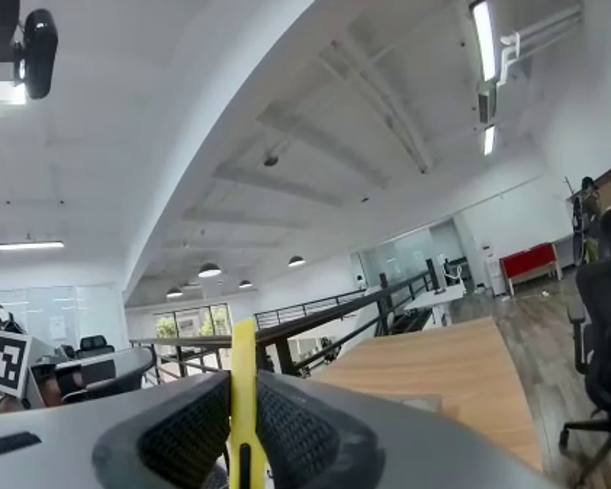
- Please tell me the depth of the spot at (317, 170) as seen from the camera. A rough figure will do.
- Approximately 4.9 meters.
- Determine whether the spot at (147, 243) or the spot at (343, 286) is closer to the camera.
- The spot at (147, 243).
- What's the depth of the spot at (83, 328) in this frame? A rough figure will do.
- Approximately 2.9 meters.
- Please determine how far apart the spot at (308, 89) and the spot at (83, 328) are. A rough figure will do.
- Approximately 6.1 meters.
